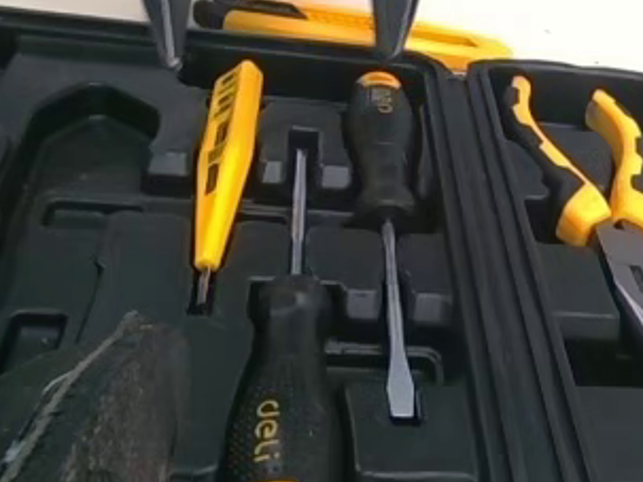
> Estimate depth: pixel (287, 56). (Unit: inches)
12.4 in
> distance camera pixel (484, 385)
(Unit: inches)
7.9 in
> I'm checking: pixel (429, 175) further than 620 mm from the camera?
No
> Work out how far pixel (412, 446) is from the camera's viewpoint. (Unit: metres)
0.193 m
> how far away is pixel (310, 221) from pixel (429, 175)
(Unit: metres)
0.043 m
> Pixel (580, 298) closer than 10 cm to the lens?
No
